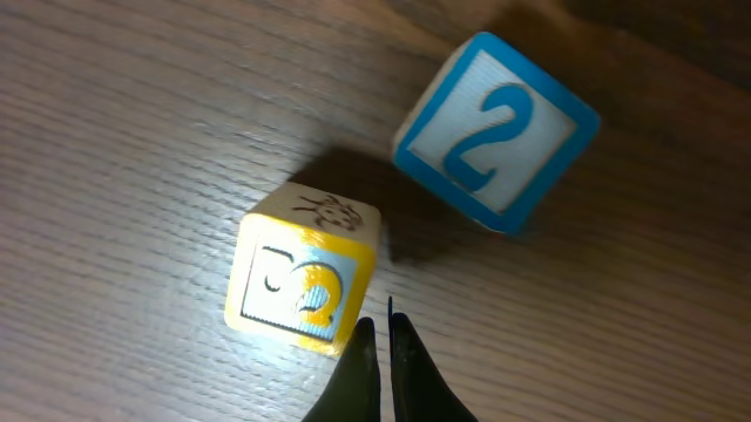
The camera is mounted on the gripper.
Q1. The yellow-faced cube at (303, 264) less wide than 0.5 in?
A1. no

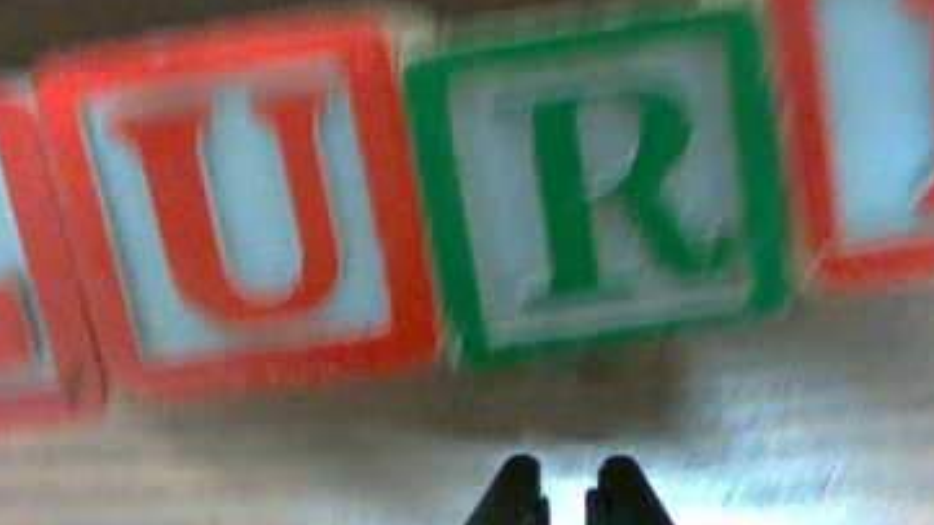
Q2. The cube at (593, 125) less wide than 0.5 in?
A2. no

